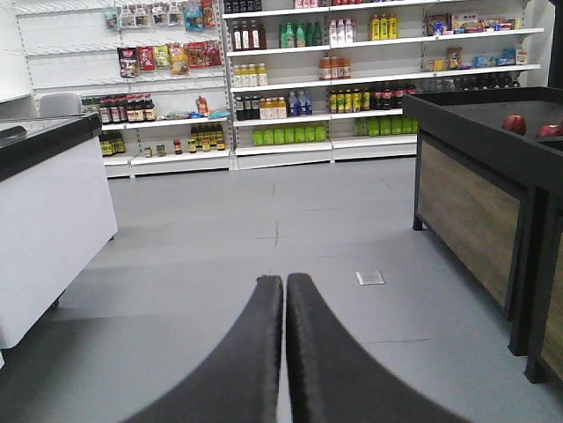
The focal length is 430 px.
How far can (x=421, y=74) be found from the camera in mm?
3846

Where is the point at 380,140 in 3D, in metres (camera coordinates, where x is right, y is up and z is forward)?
(0.926, 0.530, 4.016)

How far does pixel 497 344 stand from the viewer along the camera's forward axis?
154.1 centimetres

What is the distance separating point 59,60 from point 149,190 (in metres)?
1.596

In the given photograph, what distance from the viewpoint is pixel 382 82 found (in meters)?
4.037

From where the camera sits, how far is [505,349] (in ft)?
4.967

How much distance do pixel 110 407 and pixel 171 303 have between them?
58.5 cm

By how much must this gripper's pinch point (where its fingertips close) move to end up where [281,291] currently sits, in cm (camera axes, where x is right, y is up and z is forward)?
(0.0, 0.7, -1.4)

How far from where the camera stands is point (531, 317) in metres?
1.411

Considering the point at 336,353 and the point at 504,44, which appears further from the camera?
the point at 504,44

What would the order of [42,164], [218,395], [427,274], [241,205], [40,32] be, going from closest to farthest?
[218,395]
[42,164]
[427,274]
[241,205]
[40,32]

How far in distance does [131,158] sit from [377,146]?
89.56 inches

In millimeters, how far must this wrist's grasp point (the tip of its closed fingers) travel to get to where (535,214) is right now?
1361

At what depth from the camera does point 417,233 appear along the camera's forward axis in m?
2.445

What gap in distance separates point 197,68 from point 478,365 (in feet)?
11.347

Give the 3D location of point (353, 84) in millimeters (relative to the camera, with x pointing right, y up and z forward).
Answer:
(684, 1066, 4078)

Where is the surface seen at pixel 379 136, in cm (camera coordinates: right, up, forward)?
(95.0, 59.1, 415.7)

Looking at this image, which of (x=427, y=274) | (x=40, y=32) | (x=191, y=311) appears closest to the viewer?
(x=191, y=311)

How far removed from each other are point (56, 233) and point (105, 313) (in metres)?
0.617

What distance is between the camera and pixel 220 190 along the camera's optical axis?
346.3 centimetres

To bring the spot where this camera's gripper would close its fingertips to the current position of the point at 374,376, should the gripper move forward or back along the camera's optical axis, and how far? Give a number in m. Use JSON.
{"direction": "back", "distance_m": 0.048}

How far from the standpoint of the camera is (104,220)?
5.901 ft

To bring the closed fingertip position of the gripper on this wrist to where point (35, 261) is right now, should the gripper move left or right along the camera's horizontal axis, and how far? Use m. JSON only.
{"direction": "left", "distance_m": 0.729}

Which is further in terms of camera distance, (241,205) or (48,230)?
(241,205)

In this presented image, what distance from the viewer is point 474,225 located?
1.700 m

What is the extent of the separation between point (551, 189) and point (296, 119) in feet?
9.790

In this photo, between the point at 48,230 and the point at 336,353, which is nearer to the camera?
the point at 336,353
